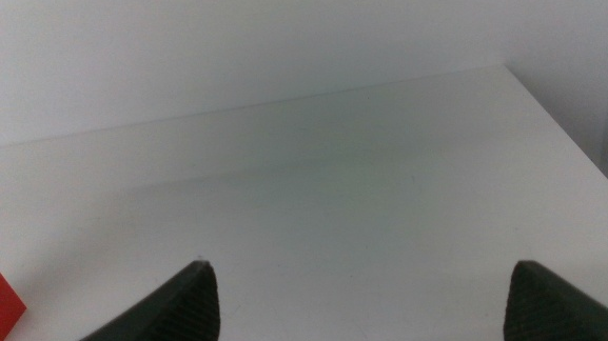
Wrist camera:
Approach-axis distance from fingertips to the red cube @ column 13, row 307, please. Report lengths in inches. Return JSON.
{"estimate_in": 7.7}
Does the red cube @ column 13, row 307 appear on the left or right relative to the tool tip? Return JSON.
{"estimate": "left"}
